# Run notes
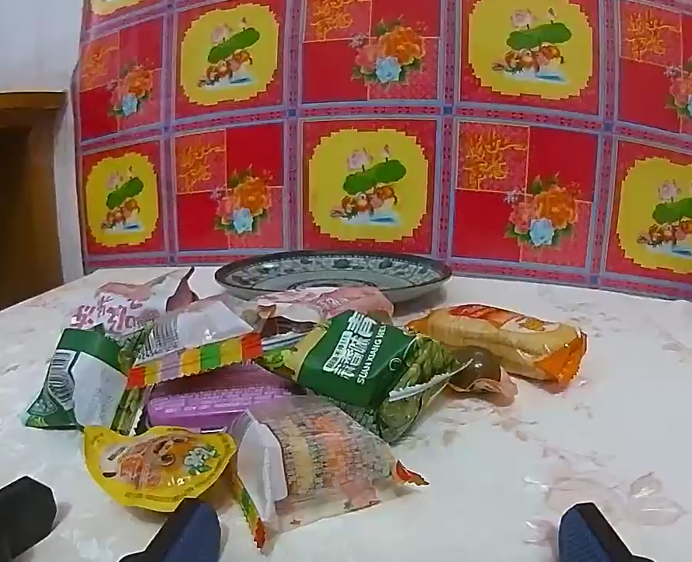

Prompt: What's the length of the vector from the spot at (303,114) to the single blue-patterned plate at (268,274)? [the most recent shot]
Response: approximately 16.6 cm

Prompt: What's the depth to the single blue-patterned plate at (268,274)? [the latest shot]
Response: approximately 40.8 cm

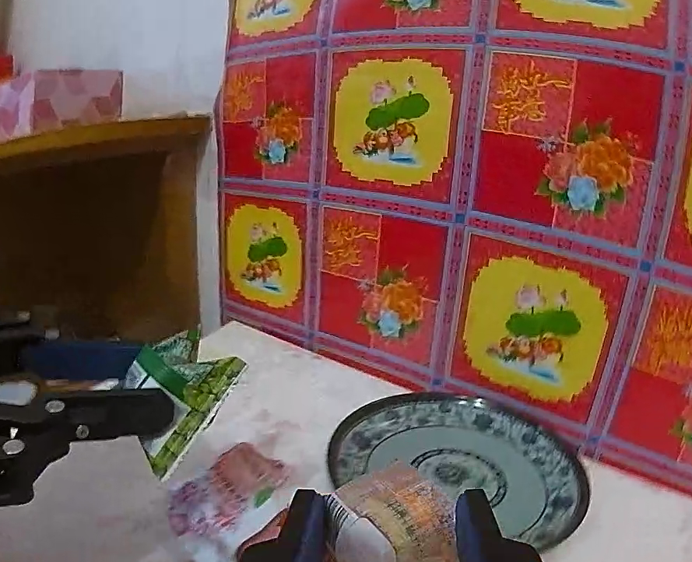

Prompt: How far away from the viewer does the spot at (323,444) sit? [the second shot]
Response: approximately 32.8 cm

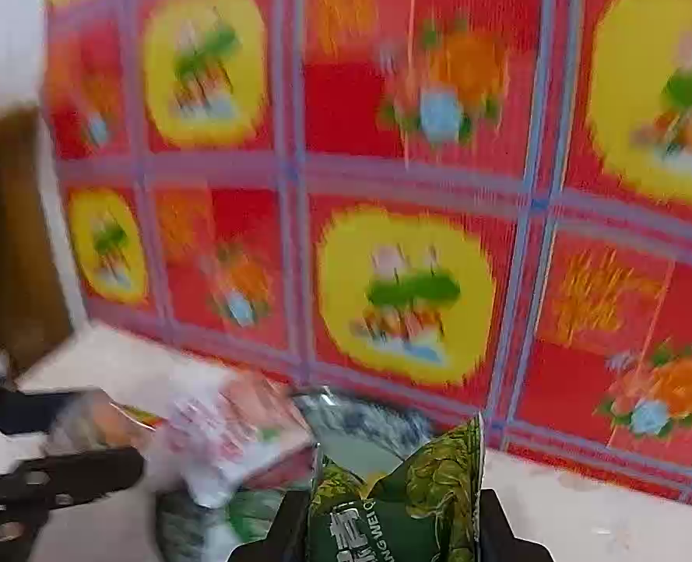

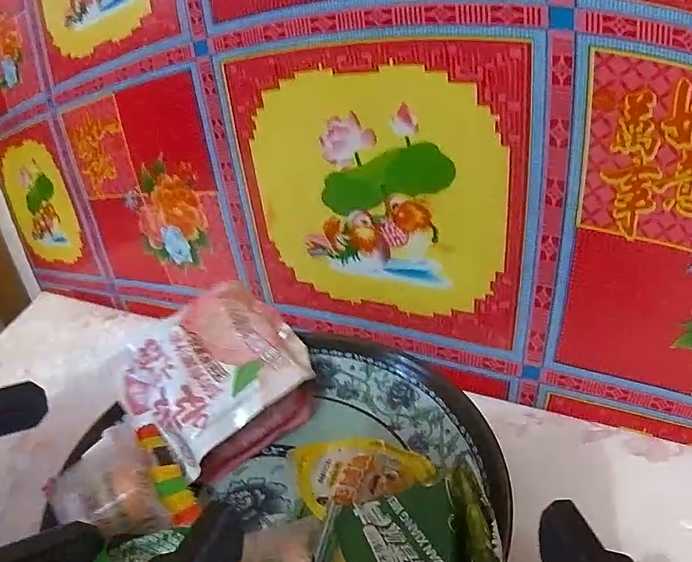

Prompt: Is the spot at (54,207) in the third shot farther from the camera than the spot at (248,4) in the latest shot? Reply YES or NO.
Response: YES

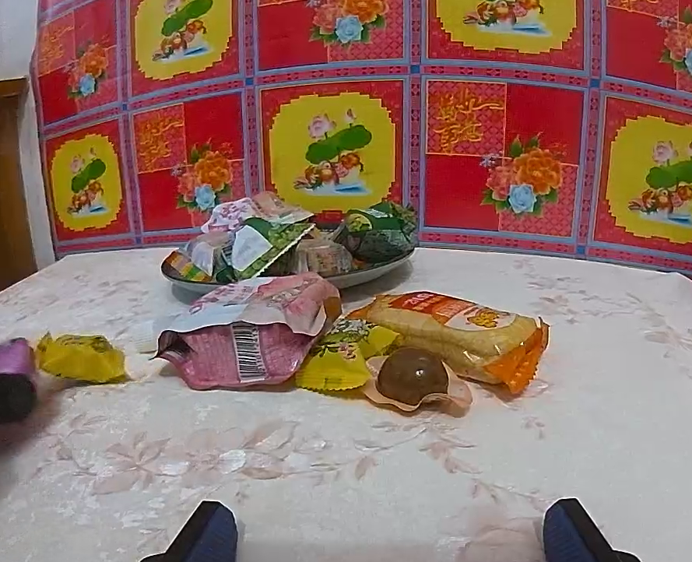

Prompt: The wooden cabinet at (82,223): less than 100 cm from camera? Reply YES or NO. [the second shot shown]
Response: YES

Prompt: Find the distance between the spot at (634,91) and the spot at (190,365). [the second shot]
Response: approximately 31.7 cm

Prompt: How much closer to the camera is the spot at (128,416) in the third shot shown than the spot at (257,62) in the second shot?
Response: 28.6 cm

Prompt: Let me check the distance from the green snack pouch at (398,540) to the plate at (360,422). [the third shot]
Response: approximately 21.4 cm

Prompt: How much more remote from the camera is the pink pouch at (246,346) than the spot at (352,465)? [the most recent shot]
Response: approximately 3.9 cm

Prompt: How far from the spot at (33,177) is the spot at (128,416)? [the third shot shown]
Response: approximately 39.9 cm

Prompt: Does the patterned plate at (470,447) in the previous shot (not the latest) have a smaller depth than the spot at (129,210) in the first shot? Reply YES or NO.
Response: YES

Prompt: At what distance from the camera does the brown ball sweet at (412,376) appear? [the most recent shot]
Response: approximately 17.2 cm

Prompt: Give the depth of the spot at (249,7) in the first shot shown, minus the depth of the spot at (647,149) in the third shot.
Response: 24.7 cm

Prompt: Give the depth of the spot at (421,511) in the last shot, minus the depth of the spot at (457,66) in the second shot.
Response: -22.4 cm

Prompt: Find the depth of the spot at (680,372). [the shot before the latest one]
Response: approximately 15.9 cm

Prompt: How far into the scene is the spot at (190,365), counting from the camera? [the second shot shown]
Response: approximately 18.5 cm

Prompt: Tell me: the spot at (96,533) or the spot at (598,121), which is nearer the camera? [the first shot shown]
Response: the spot at (96,533)

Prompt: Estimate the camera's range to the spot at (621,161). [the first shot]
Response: approximately 38.2 cm

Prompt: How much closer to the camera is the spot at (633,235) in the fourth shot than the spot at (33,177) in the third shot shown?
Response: 28.5 cm

